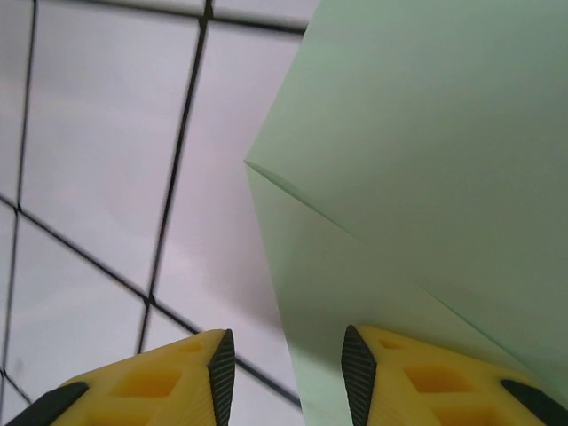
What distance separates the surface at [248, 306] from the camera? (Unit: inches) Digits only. 4.3
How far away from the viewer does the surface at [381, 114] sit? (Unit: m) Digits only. 0.084
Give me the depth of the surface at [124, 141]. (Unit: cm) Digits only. 13.0
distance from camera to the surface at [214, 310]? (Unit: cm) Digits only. 11.6
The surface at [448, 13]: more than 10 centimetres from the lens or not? Nope
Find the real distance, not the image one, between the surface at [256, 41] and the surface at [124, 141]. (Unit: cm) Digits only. 6.4
